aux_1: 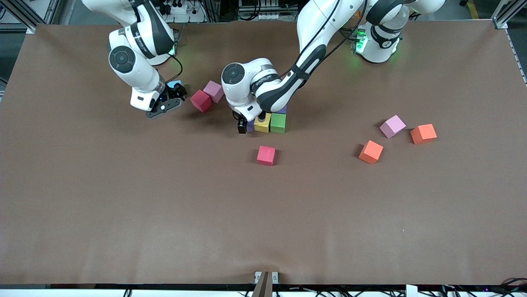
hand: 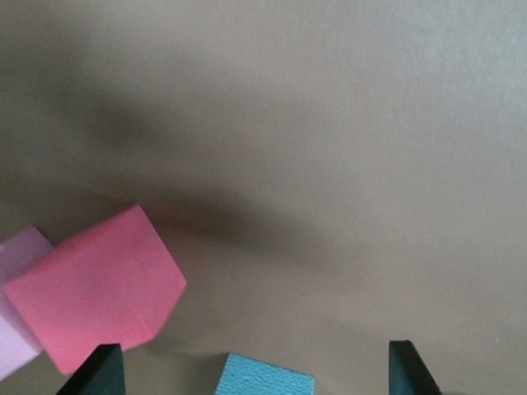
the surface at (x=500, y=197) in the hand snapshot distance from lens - 0.25 m
